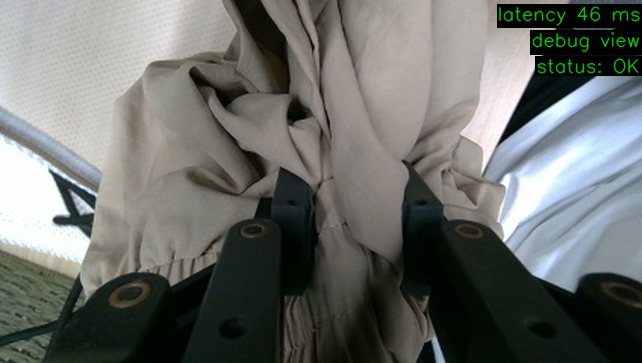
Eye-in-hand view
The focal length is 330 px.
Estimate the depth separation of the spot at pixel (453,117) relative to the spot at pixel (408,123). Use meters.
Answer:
Roughly 0.023 m farther from the camera.
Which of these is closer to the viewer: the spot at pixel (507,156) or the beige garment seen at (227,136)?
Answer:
I'd say the beige garment seen at (227,136).
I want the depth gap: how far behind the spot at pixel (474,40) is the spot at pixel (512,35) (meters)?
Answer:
Close to 0.114 m.
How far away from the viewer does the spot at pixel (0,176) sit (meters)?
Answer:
0.252 m, roughly.
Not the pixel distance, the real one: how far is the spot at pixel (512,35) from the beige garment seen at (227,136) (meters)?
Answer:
About 0.214 m, straight-line.
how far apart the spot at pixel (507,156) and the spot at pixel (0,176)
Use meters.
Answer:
Close to 0.409 m.
